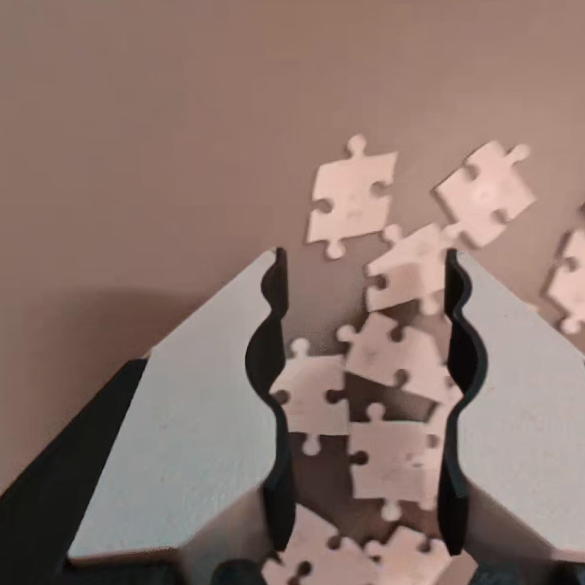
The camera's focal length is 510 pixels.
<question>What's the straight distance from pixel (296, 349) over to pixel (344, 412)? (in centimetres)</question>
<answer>2.8</answer>
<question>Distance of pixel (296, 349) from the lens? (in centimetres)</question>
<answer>17.6</answer>
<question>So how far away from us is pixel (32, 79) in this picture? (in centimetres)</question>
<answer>18.1</answer>
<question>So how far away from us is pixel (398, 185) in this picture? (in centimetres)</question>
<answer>17.5</answer>
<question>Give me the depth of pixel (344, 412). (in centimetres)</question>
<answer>17.6</answer>
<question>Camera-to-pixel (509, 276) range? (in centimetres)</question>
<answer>17.3</answer>
